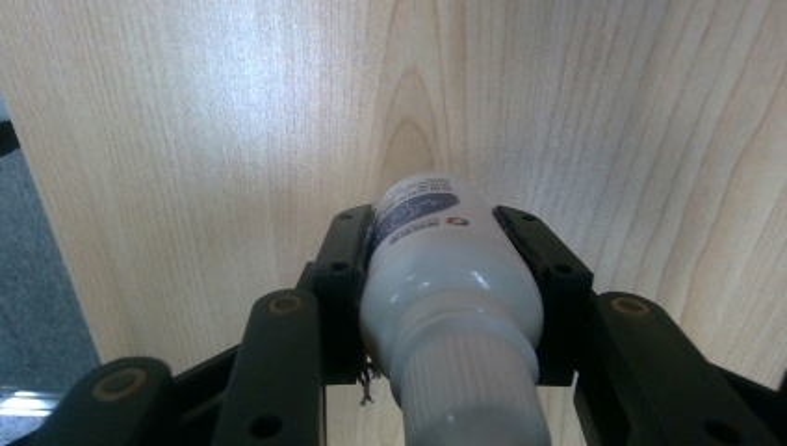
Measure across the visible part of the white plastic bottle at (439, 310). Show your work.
Real size ~ 3.2 cm
Edges: (360, 315), (540, 305)
Size in the image = sqrt((540 - 360)**2 + (315 - 305)**2) = 180 px
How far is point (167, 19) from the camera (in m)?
0.115
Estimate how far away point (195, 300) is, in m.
0.157
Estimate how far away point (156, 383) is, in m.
0.056
